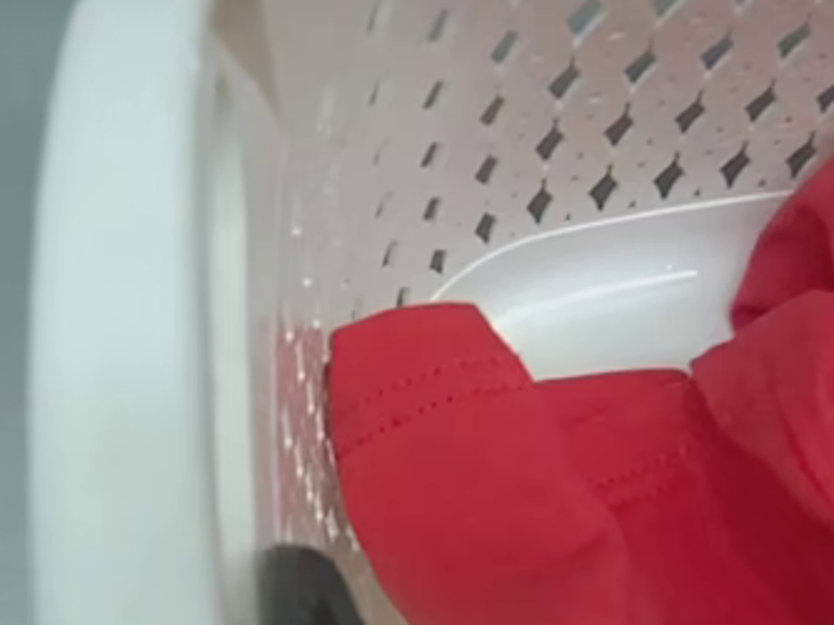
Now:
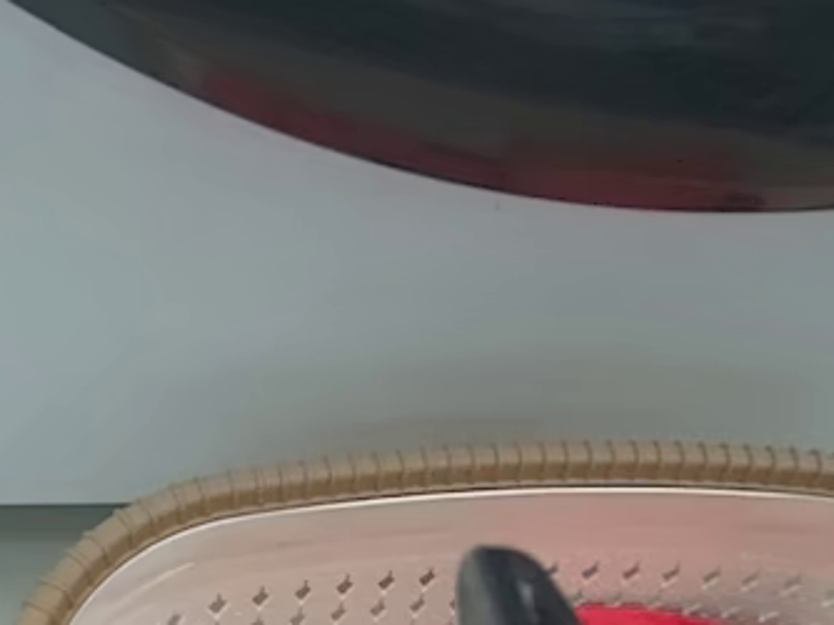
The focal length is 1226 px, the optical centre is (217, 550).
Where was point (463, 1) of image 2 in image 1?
out of view
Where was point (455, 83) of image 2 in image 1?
out of view
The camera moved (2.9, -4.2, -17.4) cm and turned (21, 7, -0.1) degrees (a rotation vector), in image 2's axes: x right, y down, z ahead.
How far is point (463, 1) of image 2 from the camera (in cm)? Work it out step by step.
In image 1: out of view, so can't triangulate
Depth ~ 22.8 cm
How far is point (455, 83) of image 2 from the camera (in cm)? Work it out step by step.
In image 1: out of view, so can't triangulate
Depth ~ 23.8 cm
